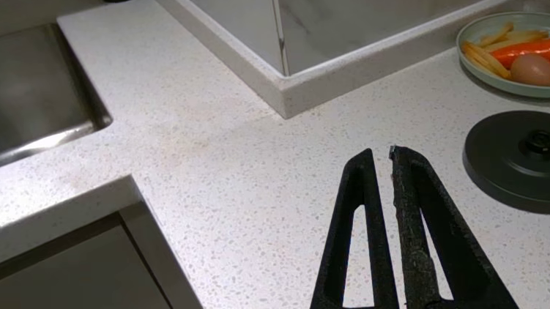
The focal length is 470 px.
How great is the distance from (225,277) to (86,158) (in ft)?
0.800

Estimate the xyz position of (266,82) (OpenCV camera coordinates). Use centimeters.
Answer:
(-0.8, -8.2, 55.8)

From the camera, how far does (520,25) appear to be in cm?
62.3

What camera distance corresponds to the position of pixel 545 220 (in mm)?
379

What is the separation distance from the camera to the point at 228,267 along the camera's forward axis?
1.315 ft

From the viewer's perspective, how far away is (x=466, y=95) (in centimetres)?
53.4

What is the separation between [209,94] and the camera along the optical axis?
613 mm

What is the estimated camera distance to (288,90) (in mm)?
537

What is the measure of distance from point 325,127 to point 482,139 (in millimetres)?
170

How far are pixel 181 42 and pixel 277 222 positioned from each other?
0.403 metres

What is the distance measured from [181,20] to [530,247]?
2.040 ft

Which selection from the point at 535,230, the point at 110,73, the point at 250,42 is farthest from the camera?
the point at 110,73

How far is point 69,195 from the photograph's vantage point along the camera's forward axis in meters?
0.505

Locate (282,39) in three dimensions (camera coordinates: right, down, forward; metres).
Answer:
(0.009, -0.122, 0.517)

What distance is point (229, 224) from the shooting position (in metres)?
0.437

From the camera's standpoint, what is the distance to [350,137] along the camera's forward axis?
50.7cm

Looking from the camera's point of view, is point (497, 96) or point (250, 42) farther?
point (250, 42)

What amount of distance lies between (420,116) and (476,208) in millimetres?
149

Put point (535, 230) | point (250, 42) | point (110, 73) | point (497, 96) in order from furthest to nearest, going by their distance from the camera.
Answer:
point (110, 73) > point (250, 42) > point (497, 96) > point (535, 230)

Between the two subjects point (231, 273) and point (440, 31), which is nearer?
point (231, 273)

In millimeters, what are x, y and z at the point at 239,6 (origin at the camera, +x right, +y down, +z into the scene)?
(-39, -172, 572)

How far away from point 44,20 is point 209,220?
609mm
